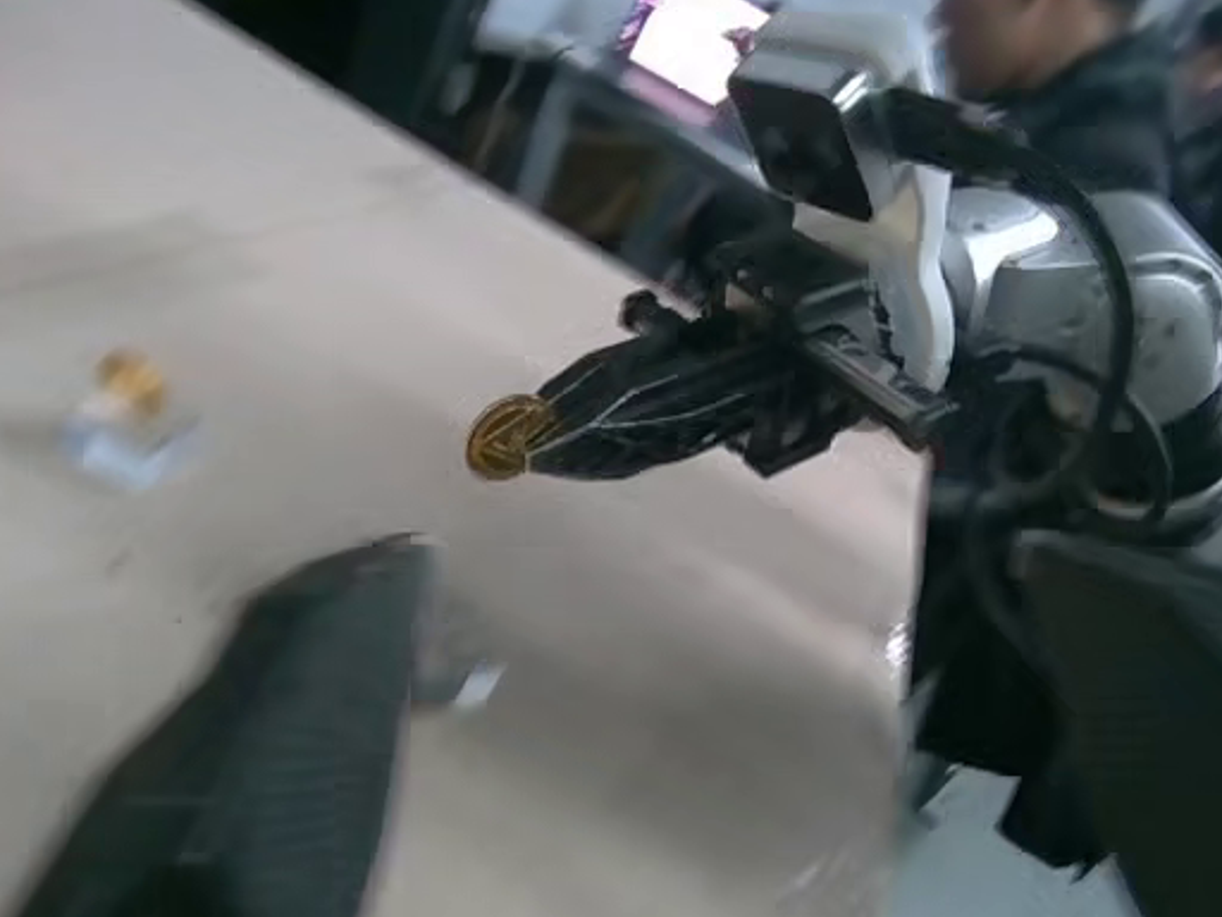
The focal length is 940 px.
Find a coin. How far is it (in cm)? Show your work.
Location: (502, 438)
Edges: (476, 420), (528, 446)
Size in the image = √((528 - 476)² + (446 - 420)²) = 58 px
Physical size ≈ 1.8 cm
Distance = focal length · physical size / size in the image = 940 · 1.8 / 58 = 29.2 cm
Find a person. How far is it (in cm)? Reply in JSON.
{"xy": [1068, 56], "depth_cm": 92.4}
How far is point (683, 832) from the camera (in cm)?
29.1
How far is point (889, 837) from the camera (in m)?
0.334
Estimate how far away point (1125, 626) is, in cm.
8.3
